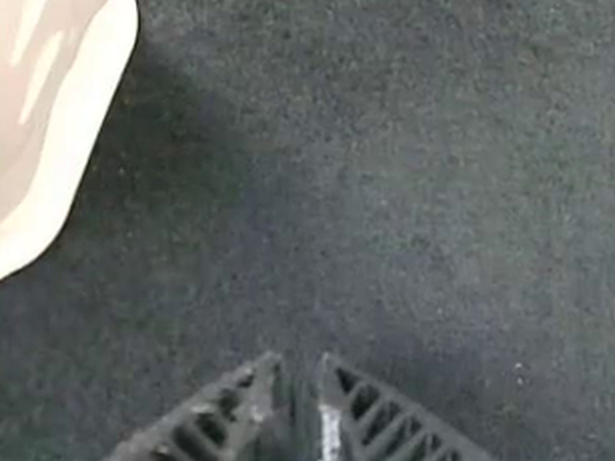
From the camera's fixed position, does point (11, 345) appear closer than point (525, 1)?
Yes

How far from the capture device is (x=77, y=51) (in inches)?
6.49

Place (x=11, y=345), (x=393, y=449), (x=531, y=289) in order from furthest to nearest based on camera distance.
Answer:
(x=531, y=289)
(x=11, y=345)
(x=393, y=449)

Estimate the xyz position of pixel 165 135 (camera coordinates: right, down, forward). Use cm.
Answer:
(-2.7, -1.8, 17.3)

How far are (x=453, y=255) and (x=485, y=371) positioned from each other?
24 mm

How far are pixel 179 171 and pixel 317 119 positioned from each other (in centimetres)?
3.0

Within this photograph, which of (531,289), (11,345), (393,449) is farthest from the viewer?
(531,289)

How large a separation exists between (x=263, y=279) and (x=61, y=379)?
3.9 cm

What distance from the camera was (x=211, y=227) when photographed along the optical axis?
0.169 m

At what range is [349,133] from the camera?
7.15 inches

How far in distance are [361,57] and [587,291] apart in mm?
67

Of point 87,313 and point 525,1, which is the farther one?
point 525,1

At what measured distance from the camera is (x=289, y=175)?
176mm

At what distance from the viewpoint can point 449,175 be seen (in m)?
0.184

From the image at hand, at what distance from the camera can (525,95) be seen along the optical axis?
194 mm

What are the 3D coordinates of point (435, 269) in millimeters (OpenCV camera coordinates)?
(25, 8, 176)

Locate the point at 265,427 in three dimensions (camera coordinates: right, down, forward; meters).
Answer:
(-0.006, 0.026, 0.120)

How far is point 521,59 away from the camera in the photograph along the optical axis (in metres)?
0.197

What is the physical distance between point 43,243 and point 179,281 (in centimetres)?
2.4

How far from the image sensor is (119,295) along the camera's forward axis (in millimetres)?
162

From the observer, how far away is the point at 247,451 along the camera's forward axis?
11.3 centimetres

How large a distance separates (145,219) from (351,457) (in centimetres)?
7.3

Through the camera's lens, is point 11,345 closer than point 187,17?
Yes
